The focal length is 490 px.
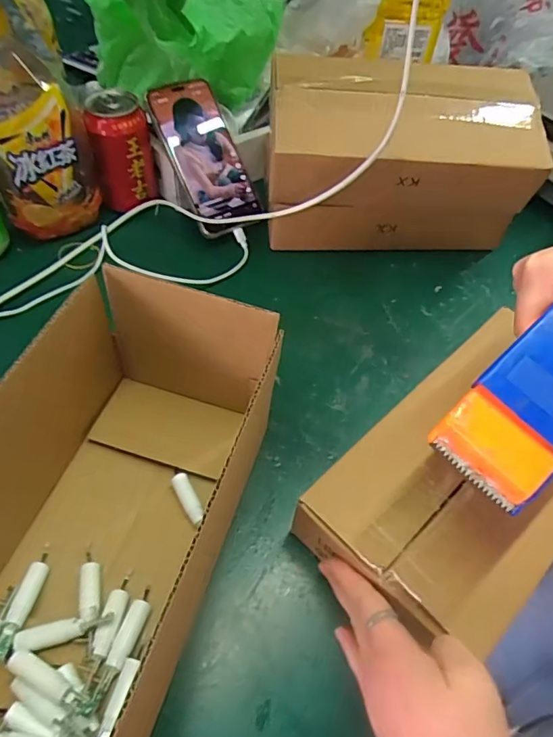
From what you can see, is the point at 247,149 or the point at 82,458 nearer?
the point at 82,458

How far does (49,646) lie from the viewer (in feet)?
0.98

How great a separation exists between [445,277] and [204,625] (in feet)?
1.39

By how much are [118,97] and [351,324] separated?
33.1 cm

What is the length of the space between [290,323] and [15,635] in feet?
1.09

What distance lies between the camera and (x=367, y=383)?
0.45 m

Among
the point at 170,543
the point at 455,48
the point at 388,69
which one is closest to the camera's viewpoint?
the point at 170,543

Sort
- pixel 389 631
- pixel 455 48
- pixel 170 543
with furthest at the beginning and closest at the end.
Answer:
1. pixel 455 48
2. pixel 170 543
3. pixel 389 631

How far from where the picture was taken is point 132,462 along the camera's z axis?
384 millimetres

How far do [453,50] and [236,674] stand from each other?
90.7cm

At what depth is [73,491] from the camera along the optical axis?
370 millimetres

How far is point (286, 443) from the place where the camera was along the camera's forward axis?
0.41 meters

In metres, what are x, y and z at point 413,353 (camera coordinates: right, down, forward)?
(0.134, -0.015, 0.476)

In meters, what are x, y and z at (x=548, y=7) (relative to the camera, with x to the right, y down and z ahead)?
(0.408, -0.540, 0.730)

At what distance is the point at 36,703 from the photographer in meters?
0.28

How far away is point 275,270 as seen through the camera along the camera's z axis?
535 mm

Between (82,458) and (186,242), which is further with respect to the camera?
(186,242)

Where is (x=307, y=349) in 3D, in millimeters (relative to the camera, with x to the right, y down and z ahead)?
(30, -18, 474)

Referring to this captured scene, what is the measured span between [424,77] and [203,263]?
0.29 meters

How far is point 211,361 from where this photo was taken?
1.255 ft

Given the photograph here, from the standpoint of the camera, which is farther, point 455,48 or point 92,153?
point 455,48

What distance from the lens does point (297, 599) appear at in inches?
13.57

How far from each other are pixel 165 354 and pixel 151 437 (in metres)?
0.07
